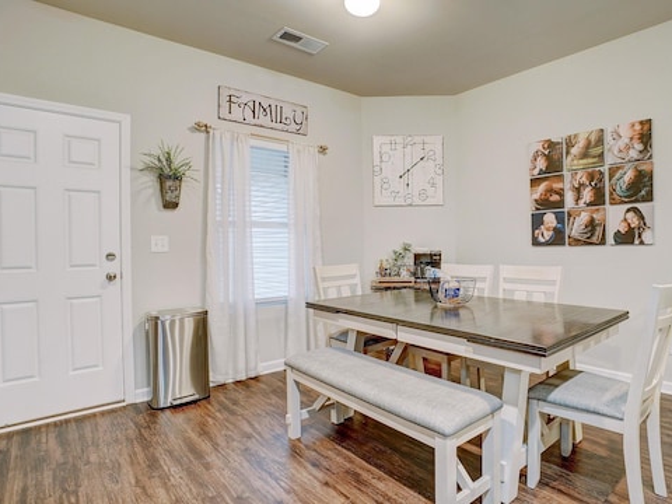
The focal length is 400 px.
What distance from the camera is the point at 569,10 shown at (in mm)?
2566

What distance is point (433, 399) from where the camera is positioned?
5.33 ft

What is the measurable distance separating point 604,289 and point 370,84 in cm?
280

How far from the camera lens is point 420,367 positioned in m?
2.71

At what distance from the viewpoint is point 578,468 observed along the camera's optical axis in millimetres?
1890

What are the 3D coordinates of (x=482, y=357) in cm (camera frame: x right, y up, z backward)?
(61, -44, -161)

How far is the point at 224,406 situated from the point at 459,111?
3.52 metres

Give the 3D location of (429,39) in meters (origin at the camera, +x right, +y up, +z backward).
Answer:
(0.72, 1.63, -3.04)

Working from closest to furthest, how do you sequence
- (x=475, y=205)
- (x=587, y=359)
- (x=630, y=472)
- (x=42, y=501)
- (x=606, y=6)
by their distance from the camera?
(x=630, y=472) < (x=42, y=501) < (x=606, y=6) < (x=587, y=359) < (x=475, y=205)

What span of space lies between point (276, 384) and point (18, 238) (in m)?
1.99

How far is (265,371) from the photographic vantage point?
3652 millimetres

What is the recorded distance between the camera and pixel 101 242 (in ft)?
9.70

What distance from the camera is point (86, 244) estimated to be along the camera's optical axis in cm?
290

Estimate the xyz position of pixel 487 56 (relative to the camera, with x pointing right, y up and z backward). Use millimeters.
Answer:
(1284, 1643, -3281)

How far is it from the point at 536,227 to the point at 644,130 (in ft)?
3.54

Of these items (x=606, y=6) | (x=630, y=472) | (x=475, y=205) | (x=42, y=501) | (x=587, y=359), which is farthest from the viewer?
(x=475, y=205)

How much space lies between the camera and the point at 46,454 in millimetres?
2348

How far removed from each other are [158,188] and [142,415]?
1.61 meters

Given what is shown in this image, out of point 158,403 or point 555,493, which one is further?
point 158,403

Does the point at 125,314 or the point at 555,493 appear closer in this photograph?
the point at 555,493

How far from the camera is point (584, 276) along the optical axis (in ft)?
10.4

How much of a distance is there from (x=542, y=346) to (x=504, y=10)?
91.8 inches

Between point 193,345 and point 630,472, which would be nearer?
point 630,472
